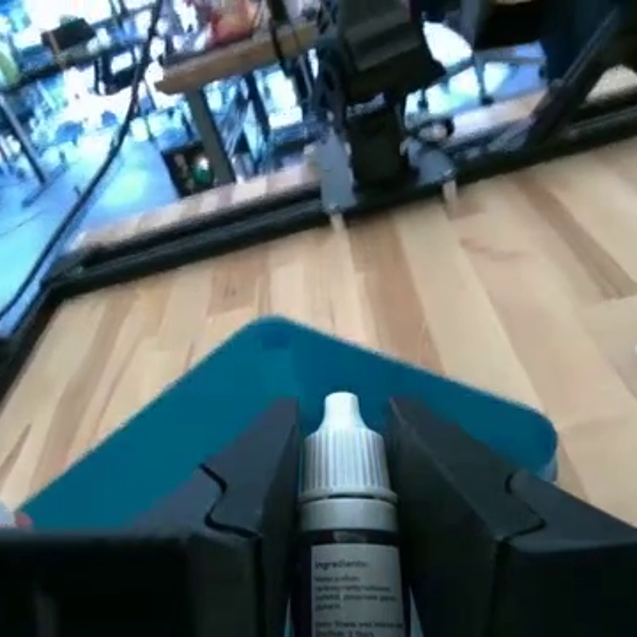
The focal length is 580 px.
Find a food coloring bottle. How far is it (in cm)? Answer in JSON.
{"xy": [351, 591], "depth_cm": 8.3}
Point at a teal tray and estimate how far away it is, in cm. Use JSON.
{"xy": [280, 361], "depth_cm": 34.3}
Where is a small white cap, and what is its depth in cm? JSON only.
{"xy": [344, 450], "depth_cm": 9.6}
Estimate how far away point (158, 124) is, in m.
4.475
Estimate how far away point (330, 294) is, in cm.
45.9
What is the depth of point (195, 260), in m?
0.581
